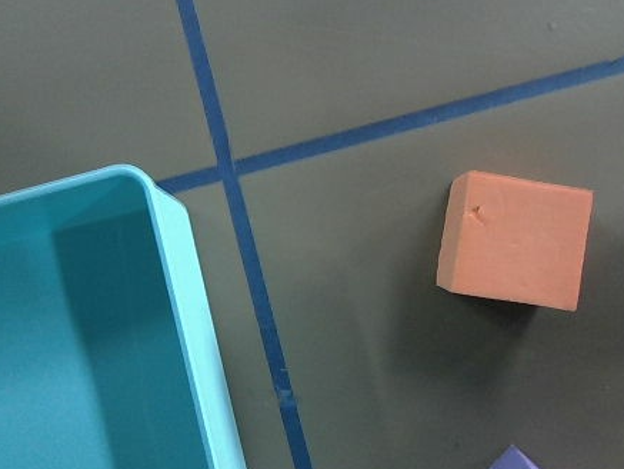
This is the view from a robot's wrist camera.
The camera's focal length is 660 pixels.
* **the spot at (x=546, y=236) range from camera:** 0.331 metres
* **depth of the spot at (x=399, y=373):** 0.392 metres
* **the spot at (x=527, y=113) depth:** 0.387 metres
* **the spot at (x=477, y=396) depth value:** 0.390 metres
